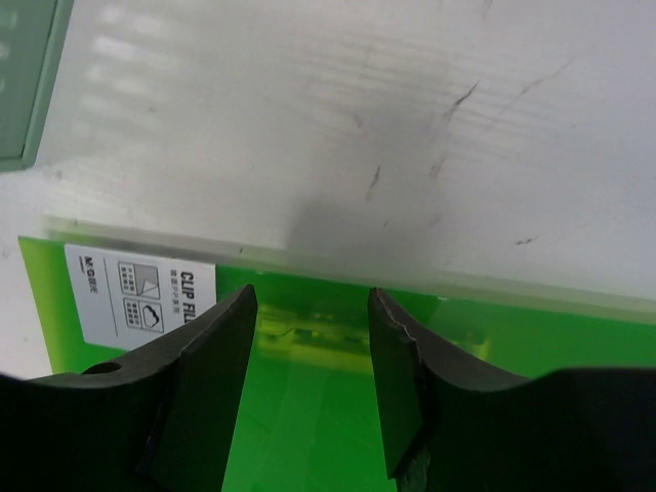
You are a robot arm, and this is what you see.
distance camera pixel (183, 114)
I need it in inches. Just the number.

6.5

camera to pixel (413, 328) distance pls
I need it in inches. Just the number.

4.0

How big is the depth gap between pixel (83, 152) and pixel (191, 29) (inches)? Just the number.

0.9

